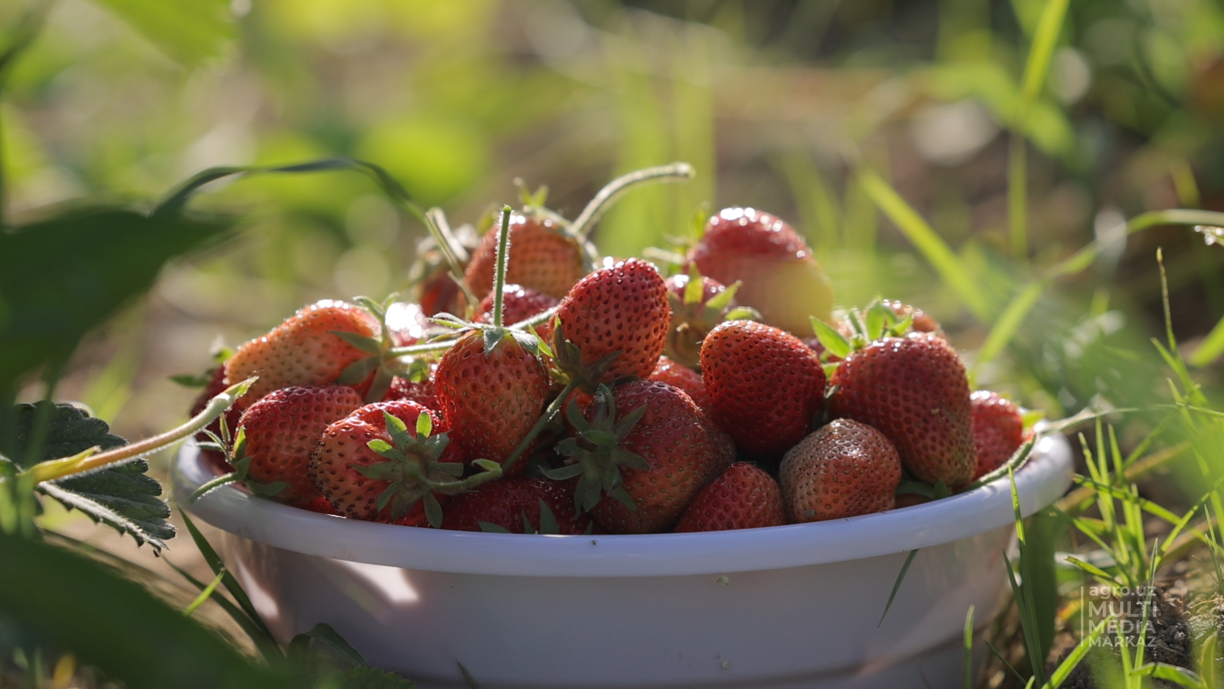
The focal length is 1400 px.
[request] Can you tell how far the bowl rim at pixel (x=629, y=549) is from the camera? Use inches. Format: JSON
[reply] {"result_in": 12.1}
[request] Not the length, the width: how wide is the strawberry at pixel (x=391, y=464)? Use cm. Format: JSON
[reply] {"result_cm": 2.8}
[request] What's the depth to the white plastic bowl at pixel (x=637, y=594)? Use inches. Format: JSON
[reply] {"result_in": 12.4}
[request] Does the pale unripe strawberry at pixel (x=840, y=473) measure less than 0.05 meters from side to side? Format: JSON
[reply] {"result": true}
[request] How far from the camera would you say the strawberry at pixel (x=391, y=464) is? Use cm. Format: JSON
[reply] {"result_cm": 32.5}
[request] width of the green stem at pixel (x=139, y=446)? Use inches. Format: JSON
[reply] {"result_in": 0.1}
